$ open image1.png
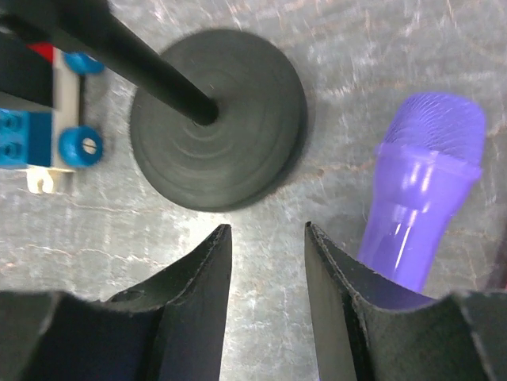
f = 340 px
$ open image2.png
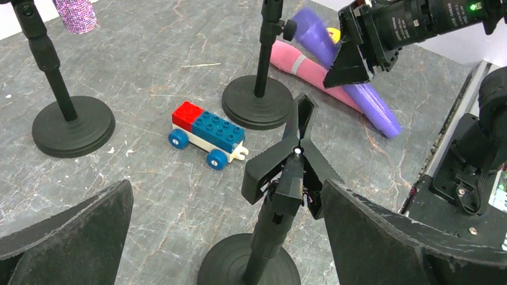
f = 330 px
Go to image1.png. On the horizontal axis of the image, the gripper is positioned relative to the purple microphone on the left.
